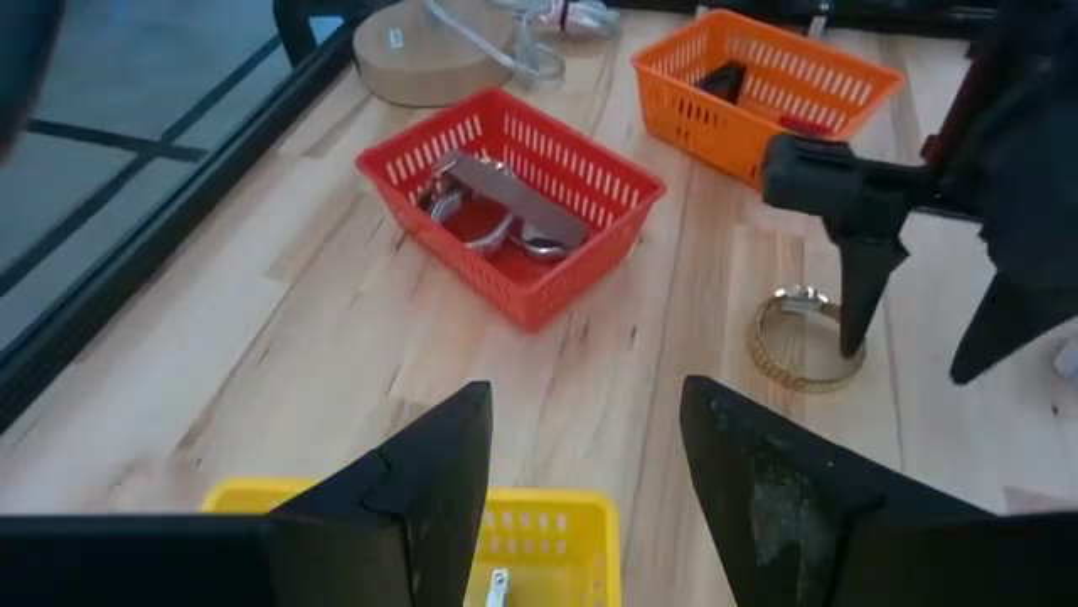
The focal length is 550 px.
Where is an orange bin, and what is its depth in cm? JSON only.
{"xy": [811, 85], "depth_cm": 40.1}
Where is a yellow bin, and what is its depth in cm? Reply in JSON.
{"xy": [548, 531], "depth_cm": 21.7}
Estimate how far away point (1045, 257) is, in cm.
17.9
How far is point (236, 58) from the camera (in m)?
2.357
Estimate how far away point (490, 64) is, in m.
0.451
